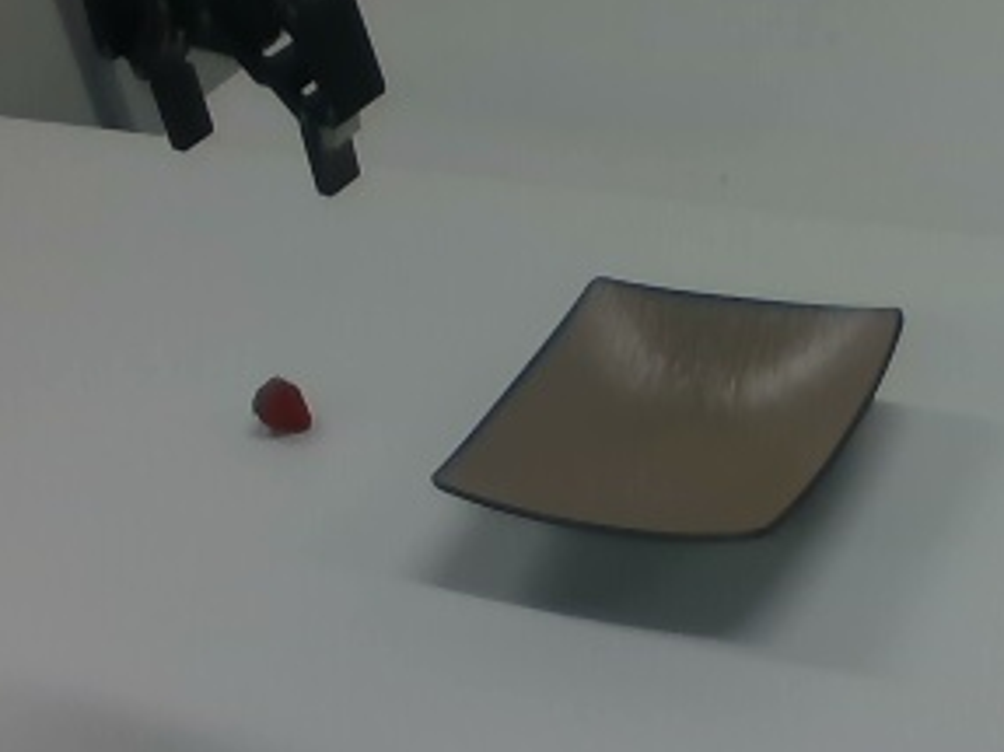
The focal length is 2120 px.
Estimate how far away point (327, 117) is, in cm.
89.8
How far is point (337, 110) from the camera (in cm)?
88.2
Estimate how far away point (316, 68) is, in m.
0.873
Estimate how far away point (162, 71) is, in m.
0.953
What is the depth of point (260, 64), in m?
0.887
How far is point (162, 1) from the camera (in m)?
0.897
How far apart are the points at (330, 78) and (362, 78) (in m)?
0.022
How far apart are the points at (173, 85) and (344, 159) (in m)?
0.101
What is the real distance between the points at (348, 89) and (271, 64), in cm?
3.5
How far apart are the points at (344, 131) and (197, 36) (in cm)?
7.5
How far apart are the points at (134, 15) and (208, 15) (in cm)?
9.5
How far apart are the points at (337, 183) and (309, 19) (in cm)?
8.8
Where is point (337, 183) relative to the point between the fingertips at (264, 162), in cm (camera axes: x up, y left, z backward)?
-1.2, -3.8, 3.5
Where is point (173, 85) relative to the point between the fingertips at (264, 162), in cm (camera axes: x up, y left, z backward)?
3.5, 4.2, -0.2
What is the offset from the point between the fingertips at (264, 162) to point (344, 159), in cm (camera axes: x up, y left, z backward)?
-0.1, -4.2, 4.1
